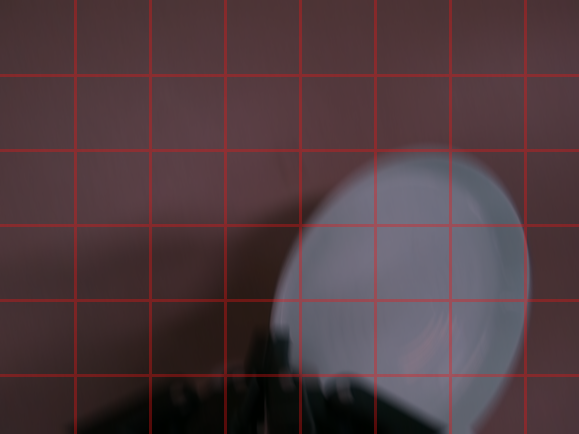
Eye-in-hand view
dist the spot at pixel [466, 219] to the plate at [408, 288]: 0.057 metres.
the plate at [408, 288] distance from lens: 0.204 metres.
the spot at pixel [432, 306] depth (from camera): 0.214 metres.
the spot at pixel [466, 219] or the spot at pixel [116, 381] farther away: The spot at pixel [116, 381].
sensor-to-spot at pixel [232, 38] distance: 0.262 metres.
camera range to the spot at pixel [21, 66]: 0.220 metres.
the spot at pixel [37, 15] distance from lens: 0.221 metres.
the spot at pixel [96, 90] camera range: 0.235 metres.
